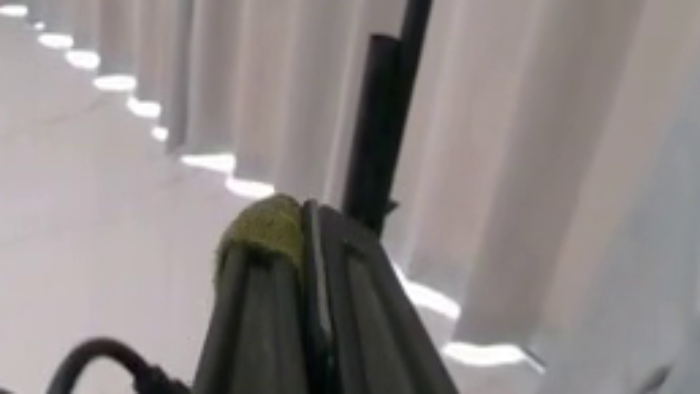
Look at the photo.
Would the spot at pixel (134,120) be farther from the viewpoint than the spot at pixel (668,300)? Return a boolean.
true
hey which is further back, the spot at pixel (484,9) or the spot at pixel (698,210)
the spot at pixel (484,9)
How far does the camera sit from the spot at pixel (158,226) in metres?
1.71 metres
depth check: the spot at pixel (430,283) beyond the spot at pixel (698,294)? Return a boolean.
true
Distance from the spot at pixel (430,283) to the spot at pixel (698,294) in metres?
1.05 metres
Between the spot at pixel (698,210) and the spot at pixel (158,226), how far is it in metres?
1.25 metres
